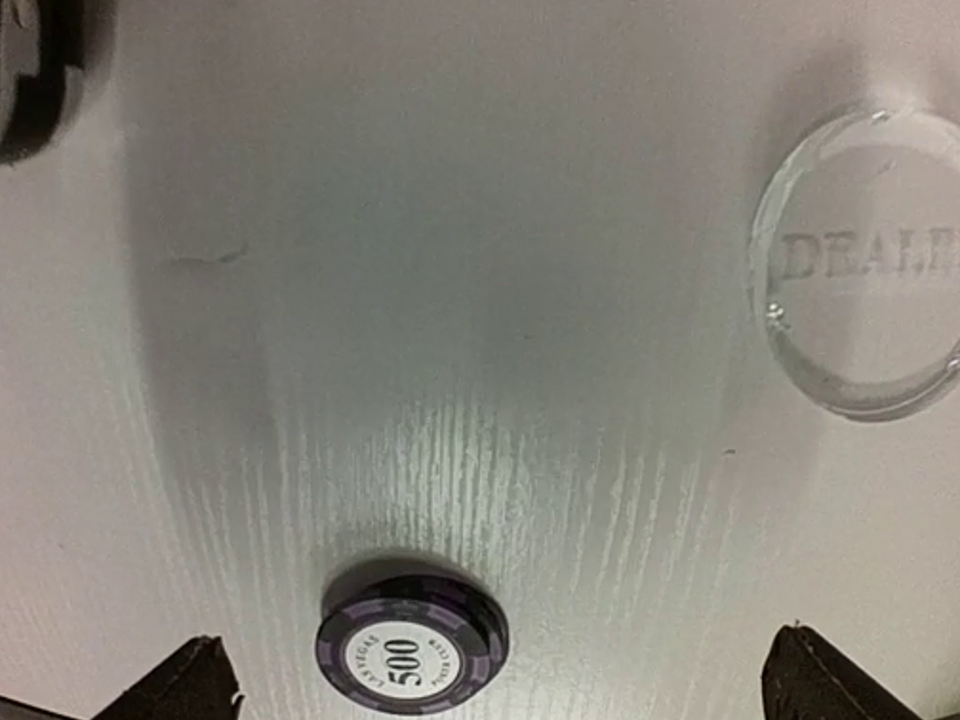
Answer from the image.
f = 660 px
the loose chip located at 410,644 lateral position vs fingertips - Left: 2 cm.
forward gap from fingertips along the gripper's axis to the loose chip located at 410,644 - 3 cm.
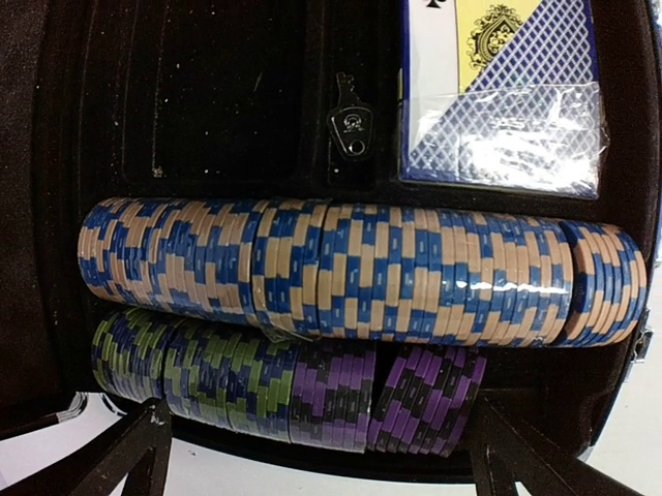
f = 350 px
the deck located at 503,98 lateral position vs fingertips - Right: 5 cm.
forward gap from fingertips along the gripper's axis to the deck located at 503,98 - 3 cm.
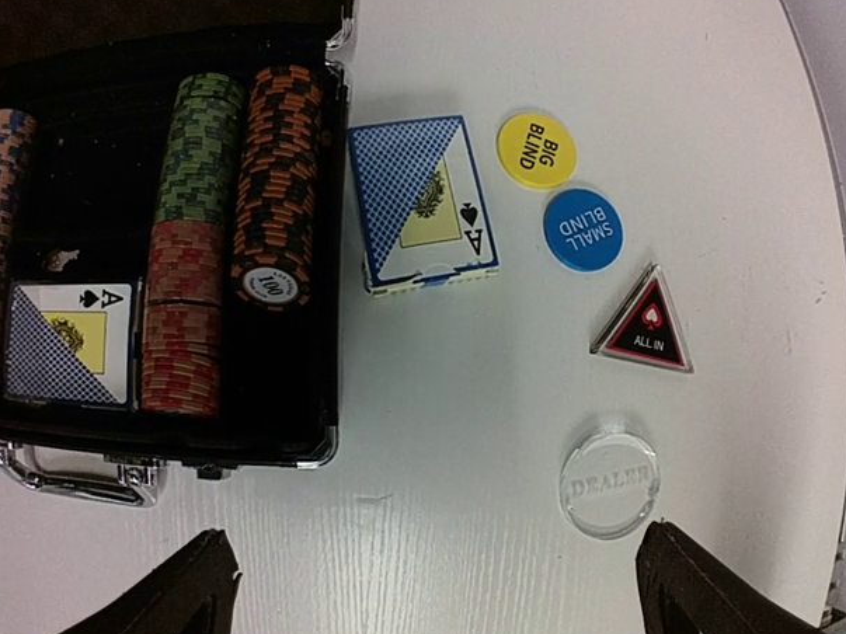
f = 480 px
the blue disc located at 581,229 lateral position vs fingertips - Right: 9 cm.
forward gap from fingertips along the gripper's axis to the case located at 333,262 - 15 cm.
